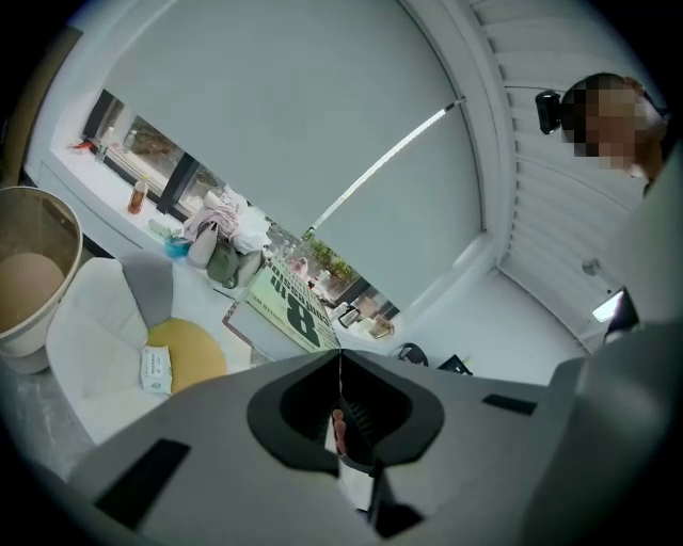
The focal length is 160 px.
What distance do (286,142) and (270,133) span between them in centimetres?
9.7

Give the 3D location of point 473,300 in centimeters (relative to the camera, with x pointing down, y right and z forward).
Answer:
(47.4, 235.0, 236.6)

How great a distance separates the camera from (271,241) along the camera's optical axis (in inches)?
54.92

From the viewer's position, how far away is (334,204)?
3.278ft

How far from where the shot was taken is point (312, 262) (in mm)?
1704

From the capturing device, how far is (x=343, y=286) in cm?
176.6

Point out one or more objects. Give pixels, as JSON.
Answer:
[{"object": "book", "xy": [289, 308]}]

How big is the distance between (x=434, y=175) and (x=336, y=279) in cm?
142.7

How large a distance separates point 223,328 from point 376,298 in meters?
1.865

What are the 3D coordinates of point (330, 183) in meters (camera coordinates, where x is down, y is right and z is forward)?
(-0.554, -0.065, 0.917)

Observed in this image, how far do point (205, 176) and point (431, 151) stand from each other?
5.727ft

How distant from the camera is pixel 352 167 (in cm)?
90.8

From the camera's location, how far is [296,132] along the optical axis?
0.685 m

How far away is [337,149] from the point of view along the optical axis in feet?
2.672

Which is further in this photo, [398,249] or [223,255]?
[398,249]

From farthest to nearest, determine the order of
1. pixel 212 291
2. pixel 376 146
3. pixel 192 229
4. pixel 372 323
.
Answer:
pixel 372 323, pixel 376 146, pixel 212 291, pixel 192 229

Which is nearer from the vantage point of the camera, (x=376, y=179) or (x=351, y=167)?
(x=351, y=167)

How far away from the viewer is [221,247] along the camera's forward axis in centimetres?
72.9
